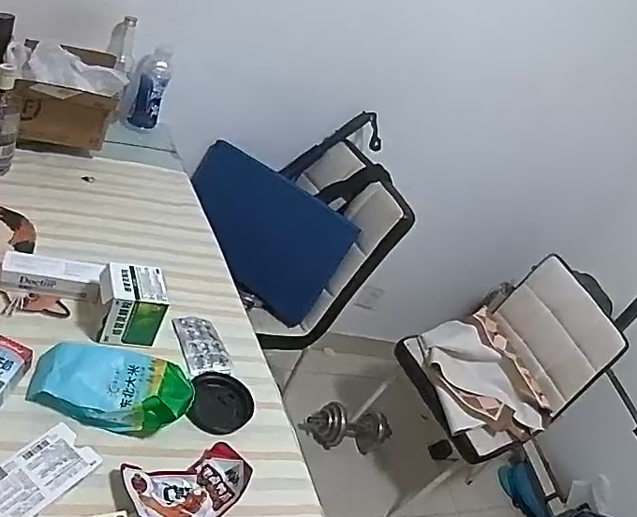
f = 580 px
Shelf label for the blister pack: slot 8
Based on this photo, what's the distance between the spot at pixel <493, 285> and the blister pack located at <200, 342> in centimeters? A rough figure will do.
173 cm

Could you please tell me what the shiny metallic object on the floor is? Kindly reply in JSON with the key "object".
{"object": "dumbbell"}

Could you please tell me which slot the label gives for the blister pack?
The label gives slot 8 for the blister pack.

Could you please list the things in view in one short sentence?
There are a table, two chairs, a dumbbell, a cardboard box, bottles, small boxes, a blister pack, a round black lid and some packaging.

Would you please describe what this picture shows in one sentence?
A cluttered table with a striped cover holds packages, boxes and bottles, while two cushioned chairs with items on them stand beside it against a pale wall.

